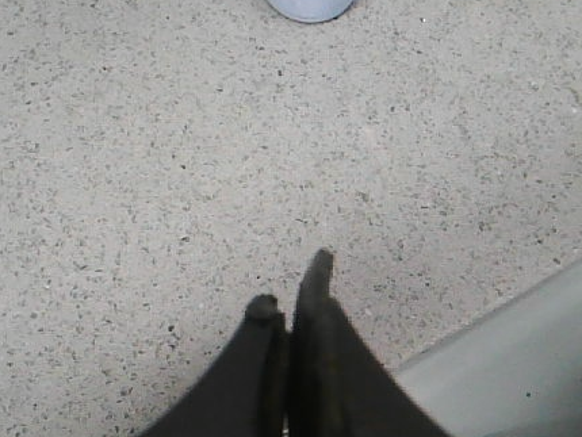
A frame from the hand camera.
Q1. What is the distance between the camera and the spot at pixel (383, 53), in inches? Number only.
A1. 14.0

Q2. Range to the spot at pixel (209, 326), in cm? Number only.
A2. 30.1

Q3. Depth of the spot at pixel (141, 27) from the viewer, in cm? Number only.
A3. 35.5

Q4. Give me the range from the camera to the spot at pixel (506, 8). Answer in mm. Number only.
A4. 368

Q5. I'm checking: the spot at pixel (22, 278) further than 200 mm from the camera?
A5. yes

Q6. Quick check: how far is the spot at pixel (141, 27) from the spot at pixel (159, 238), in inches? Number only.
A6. 4.7

